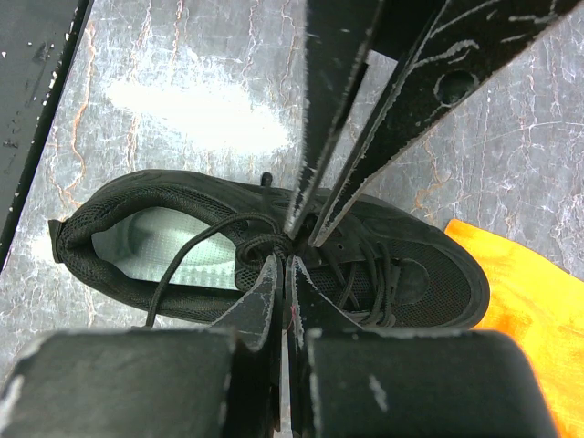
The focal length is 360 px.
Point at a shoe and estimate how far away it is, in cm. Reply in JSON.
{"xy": [388, 268], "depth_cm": 21.1}
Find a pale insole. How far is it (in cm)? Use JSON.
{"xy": [142, 244], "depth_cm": 22.5}
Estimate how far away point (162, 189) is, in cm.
18.7
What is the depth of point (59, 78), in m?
0.274
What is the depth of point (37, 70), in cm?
27.1
